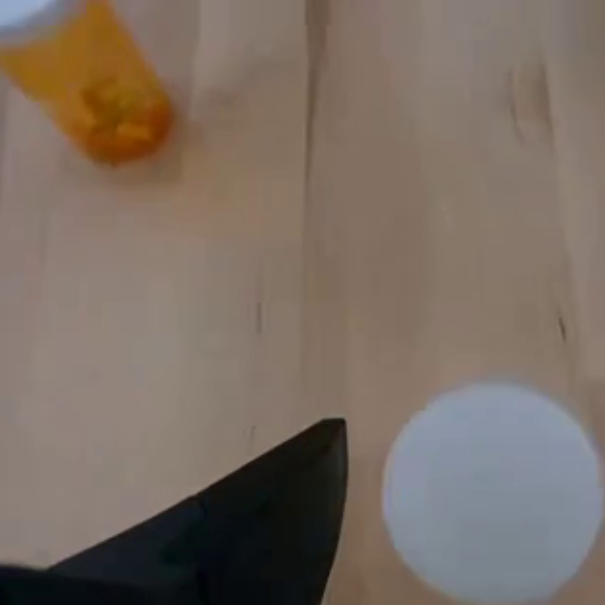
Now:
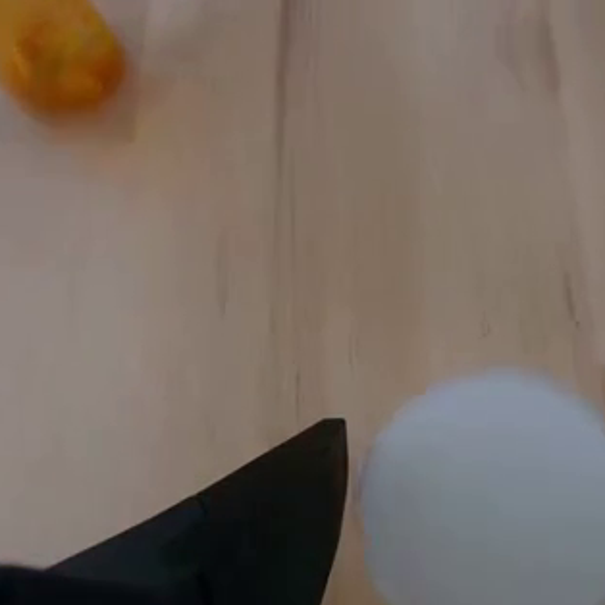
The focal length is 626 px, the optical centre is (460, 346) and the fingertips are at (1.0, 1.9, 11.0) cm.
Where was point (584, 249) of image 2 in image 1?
[573, 277]
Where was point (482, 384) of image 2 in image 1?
[486, 395]
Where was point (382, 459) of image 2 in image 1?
[398, 462]
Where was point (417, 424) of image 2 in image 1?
[433, 427]
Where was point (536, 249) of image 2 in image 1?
[531, 277]
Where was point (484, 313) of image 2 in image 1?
[484, 332]
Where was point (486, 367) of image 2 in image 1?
[486, 379]
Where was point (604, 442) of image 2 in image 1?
[584, 448]
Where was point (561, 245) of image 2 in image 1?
[551, 275]
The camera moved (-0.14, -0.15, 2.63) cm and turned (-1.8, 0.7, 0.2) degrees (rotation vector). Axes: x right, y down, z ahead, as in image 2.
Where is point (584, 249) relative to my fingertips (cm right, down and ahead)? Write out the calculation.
In image 1: (573, 277)
Lens distortion: small
With the camera's turn undone = (573, 277) rotated by (1.8, -0.7, -0.2) degrees = (565, 257)
Shift in x = 565 − 584 = -19 px
Pixels from centre = 565 − 460 = 105 px
Depth = (focal length × move right − pixels from centre × move ahead) / shift = (626 × (-0.14) − 105 × 2.63) / (-19) = (-87.64 − 276.15) / (-19) = -363.79 / (-19) = 19.1 cm
Right of the camera = (x − centre x) × depth / focal length = (584 − 460) × 19.1 / 626 = 3.8 cm
Down from the camera = (y − centre y) × depth / focal length = (249 − 346) × 19.1 / 626 = -3.0 cm
From the fingertips = (right, down, depth) − fingertips = (3.8, -3.0, 19.1) − (1.0, 1.9, 11.0) = (2.8, -4.9, 8.1) cm
Is that point where the fingertips would close? no
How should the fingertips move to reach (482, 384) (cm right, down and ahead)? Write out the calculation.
In image 1: (486, 395)
Lens distortion: small
With the camera's turn undone = (486, 395) rotated by (1.8, -0.7, -0.2) degrees = (478, 375)
Shift in y = 375 − 384 = -9 px, too small to triangulate
Depth ≈ 10.5 cm
Right of the camera = (x − centre x) × depth / focal length = (482 − 460) × 10.5 / 626 = 0.4 cm
Down from the camera = (y − centre y) × depth / focal length = (384 − 346) × 10.5 / 626 = 0.6 cm
From the fingertips = (right, down, depth) − fingertips = (0.4, 0.6, 10.5) − (1.0, 1.9, 11.0) = (-0.6, -1.3, -0.5) cm
Is that point where the fingertips would close? maybe
